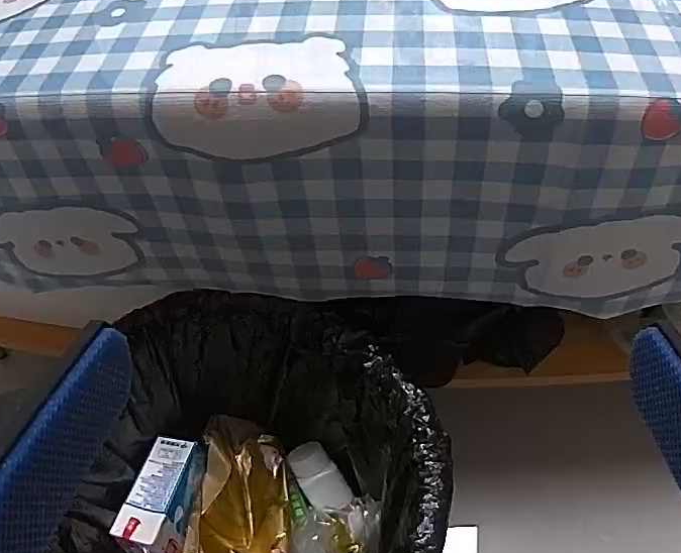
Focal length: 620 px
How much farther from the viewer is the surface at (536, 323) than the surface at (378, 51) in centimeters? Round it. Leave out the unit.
21

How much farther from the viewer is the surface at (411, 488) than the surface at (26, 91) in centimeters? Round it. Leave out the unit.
9

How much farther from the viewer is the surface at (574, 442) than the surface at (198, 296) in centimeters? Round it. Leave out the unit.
17

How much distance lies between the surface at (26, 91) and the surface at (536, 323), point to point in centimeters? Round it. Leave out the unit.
41

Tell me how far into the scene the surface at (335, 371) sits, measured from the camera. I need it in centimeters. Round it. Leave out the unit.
44

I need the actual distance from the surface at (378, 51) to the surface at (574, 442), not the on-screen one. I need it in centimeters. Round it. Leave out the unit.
50

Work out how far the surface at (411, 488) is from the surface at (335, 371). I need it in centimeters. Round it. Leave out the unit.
10

